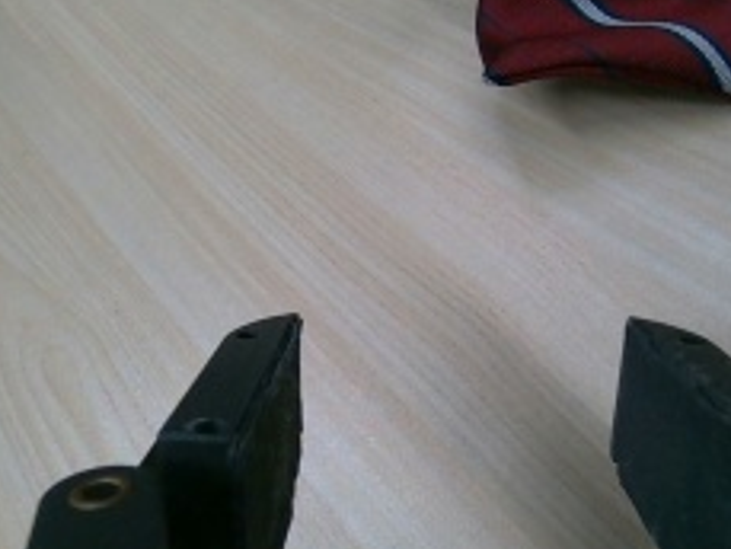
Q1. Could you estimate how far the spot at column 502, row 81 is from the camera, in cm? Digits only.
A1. 14.8

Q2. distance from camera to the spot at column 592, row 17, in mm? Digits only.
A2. 158

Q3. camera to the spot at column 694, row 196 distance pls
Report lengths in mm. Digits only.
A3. 147

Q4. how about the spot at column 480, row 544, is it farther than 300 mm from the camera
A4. No

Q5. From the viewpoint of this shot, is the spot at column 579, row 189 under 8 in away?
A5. Yes

